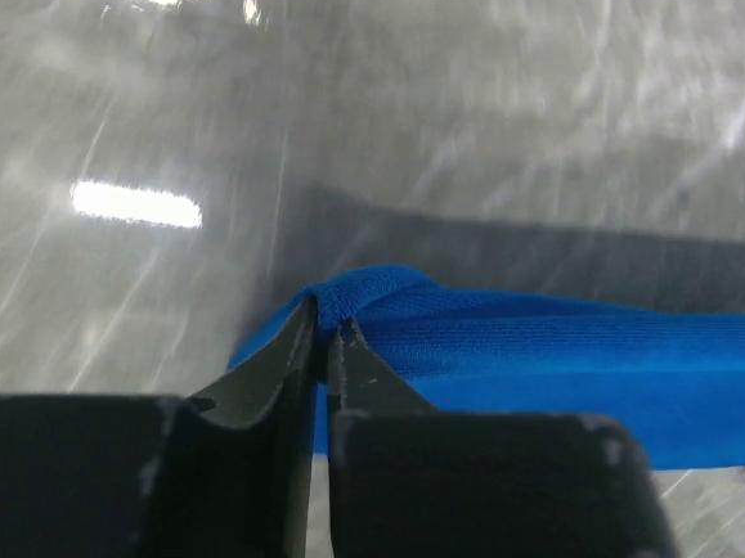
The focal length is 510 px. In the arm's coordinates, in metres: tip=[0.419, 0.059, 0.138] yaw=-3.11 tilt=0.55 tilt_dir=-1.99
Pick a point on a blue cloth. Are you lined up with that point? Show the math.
Blue cloth: at (709, 397)
Going straight down, the gripper lands at: (274, 199)
Offset right in the image ≈ 0.271 m
Offset up in the image ≈ -0.136 m
Image right, in the arm's axes = (cos(yaw), sin(yaw)) = (cos(-3.11), sin(-3.11)) = (-1.000, -0.032)
Image up, in the arm's axes = (-sin(yaw), cos(yaw)) = (0.032, -1.000)
Move = offset right × image right + offset up × image up = 0.271 × (-1.000, -0.032) + (-0.136) × (0.032, -1.000) = (-0.275, 0.127) m
Goal = tip + move = (0.419, 0.059) + (-0.275, 0.127) = (0.144, 0.186) m
Length of the move = √((-0.275)² + 0.127²) = 0.303 m
Lined up (within 0.02 m)? 0.303 ≥ 0.02, so no
